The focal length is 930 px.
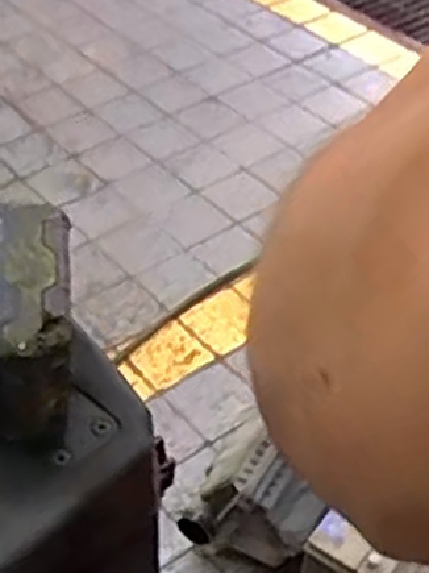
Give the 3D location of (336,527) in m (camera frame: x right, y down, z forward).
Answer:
(0.177, 0.352, 1.359)

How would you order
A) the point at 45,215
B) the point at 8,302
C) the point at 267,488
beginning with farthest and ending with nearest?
the point at 267,488
the point at 45,215
the point at 8,302

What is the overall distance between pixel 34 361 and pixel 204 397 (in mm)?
1377

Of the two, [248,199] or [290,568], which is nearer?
[290,568]

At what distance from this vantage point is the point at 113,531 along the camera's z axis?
515 mm

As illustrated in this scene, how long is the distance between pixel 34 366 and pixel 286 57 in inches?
98.37

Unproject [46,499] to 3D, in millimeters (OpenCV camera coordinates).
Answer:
(-88, 111, 477)

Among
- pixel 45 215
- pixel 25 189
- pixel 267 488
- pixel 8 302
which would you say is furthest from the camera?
pixel 25 189

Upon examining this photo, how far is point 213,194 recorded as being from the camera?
235.6 cm

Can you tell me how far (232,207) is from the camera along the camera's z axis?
230.7cm

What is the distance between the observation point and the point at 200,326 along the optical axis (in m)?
1.97

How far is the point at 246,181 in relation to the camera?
2.39 meters

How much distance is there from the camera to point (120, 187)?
92.68 inches

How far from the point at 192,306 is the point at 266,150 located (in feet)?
2.13

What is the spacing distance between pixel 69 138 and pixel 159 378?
35.19 inches

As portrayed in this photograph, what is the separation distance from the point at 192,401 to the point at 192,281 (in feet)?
1.18

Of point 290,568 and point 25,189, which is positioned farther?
point 25,189

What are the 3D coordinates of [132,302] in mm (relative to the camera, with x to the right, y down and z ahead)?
(-180, 35, 2025)

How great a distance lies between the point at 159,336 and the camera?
1949 millimetres

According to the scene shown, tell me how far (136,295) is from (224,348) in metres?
0.25

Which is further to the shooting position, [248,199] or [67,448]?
[248,199]

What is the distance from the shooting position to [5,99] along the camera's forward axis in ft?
8.60

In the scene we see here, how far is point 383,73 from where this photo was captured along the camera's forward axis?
111.71 inches
